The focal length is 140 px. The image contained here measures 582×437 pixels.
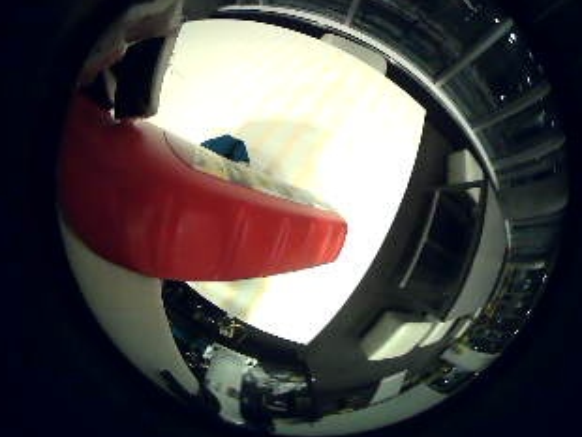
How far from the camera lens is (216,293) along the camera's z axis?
34.6 centimetres

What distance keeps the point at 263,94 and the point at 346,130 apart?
257 millimetres

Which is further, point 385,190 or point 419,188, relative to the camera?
point 419,188

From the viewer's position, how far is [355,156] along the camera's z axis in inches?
12.33

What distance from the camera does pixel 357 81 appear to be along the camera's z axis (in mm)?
285

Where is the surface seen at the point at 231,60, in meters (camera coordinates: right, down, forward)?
(-0.243, -0.514, 0.273)

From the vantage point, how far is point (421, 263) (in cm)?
106.6

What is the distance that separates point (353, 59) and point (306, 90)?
301 mm

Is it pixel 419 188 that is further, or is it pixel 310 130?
pixel 419 188

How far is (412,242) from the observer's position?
102.9 cm

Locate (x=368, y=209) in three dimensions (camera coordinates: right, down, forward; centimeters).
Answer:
(19.6, -1.6, 32.8)

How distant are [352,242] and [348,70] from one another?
0.567 meters

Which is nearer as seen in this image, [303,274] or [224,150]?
[224,150]

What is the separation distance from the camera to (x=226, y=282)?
34.3 cm

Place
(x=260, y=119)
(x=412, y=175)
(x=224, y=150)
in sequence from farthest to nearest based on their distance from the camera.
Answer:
(x=412, y=175), (x=260, y=119), (x=224, y=150)

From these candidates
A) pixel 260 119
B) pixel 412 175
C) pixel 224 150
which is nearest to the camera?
pixel 224 150

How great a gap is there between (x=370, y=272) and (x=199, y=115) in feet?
4.612

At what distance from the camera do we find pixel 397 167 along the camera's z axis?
1.042ft

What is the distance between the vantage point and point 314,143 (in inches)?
12.18

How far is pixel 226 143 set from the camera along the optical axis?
225 millimetres

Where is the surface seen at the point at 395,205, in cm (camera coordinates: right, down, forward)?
(28.6, -2.2, 32.9)

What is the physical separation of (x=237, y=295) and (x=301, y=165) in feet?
1.192

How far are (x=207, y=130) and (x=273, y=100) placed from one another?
19.8 cm
